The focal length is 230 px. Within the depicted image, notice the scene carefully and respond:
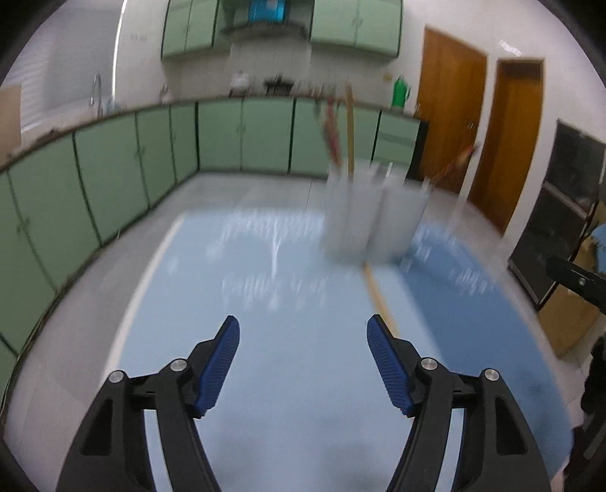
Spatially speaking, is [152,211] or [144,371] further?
[152,211]

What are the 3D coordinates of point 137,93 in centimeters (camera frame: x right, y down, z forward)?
(-153.6, -152.2, 132.3)

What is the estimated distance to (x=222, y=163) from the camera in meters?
2.032

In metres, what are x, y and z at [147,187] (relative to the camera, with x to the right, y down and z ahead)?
(-1.096, -0.497, 1.322)

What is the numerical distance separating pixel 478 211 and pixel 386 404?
2.918 meters

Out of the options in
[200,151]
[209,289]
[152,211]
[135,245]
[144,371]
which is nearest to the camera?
[144,371]

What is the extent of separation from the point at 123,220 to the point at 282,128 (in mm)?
1464

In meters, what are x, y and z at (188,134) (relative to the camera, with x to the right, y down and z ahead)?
(-1.034, -1.117, 1.705)

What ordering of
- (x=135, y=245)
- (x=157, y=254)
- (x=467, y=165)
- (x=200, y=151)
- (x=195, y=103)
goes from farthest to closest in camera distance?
(x=467, y=165)
(x=200, y=151)
(x=195, y=103)
(x=135, y=245)
(x=157, y=254)

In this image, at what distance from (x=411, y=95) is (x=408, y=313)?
8.598 feet

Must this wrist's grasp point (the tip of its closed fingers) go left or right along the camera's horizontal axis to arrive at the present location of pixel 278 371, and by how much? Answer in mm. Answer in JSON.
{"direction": "left", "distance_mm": 22}

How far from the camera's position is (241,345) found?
211 mm

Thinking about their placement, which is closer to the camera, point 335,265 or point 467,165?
point 335,265

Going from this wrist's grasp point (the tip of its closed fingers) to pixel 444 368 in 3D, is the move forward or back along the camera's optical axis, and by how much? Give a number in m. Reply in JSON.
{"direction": "back", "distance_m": 0.063}

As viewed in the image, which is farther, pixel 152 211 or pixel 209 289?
pixel 152 211

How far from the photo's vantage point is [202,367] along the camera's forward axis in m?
0.074

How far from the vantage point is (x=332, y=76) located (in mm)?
1847

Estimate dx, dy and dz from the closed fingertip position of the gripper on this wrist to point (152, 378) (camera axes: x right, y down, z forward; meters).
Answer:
(-0.056, 0.011, -0.066)

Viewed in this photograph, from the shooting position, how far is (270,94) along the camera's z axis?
1630 millimetres

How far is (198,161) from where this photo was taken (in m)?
2.015

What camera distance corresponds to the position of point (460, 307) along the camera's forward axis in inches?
10.68

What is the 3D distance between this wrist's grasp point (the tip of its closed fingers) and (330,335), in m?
0.115

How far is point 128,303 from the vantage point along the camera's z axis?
2.615ft

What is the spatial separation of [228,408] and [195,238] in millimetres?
266

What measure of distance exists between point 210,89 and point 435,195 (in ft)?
9.234

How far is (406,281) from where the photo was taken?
30.6 centimetres

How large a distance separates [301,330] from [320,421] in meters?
0.098
